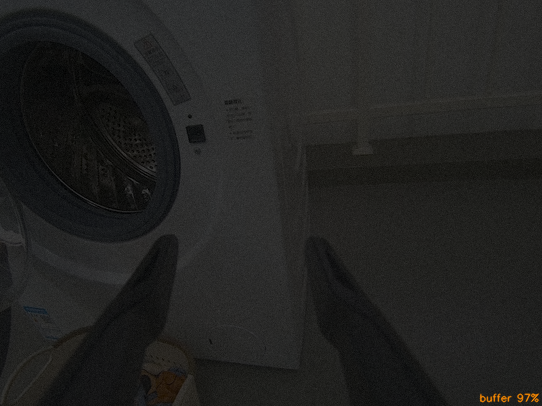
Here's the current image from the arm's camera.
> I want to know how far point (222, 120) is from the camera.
34 centimeters
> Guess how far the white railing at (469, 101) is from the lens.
104 centimeters
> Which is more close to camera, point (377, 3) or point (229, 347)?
point (229, 347)
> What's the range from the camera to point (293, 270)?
46 centimeters
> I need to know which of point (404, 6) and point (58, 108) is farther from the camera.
point (404, 6)
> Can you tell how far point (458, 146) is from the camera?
113 centimeters
